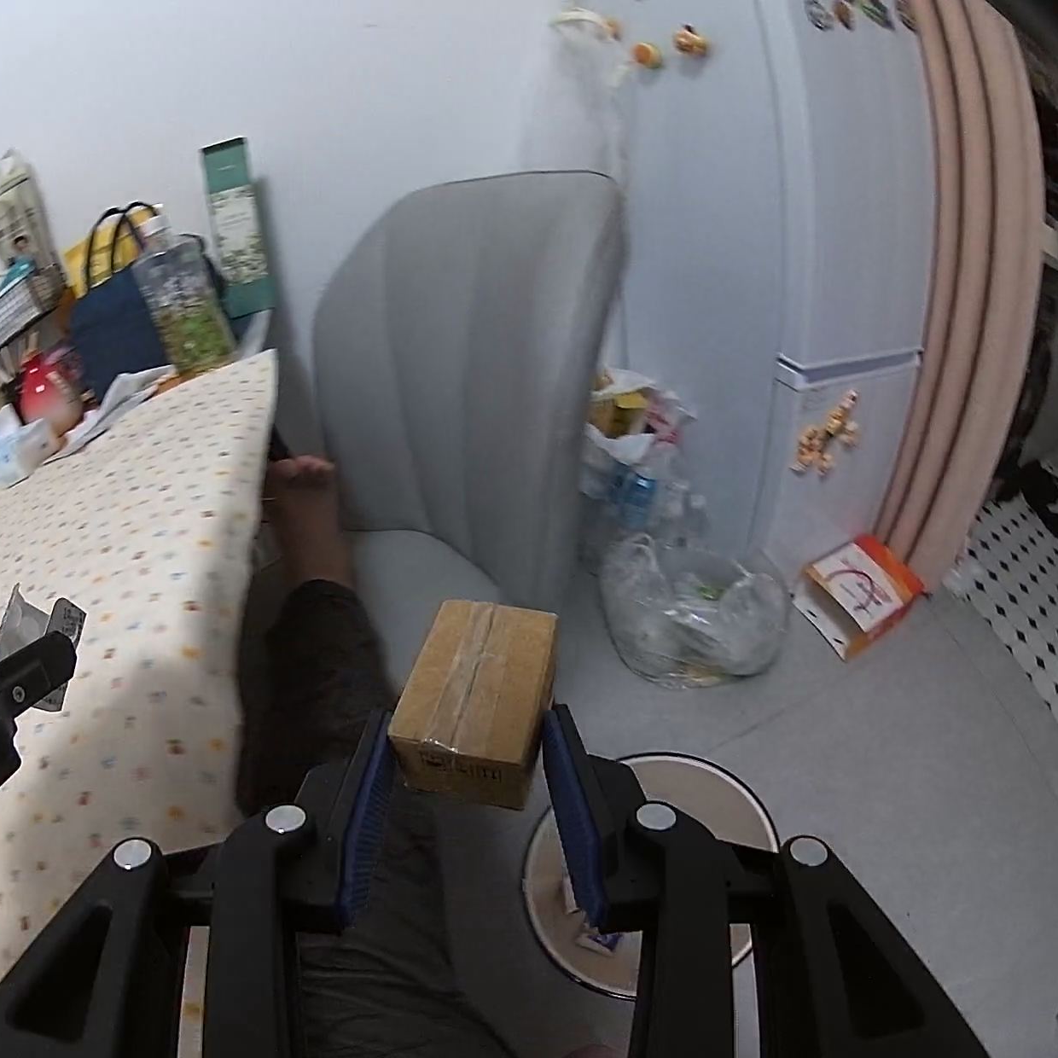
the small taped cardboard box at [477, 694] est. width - 3.2 cm
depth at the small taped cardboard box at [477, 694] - 11.9 cm
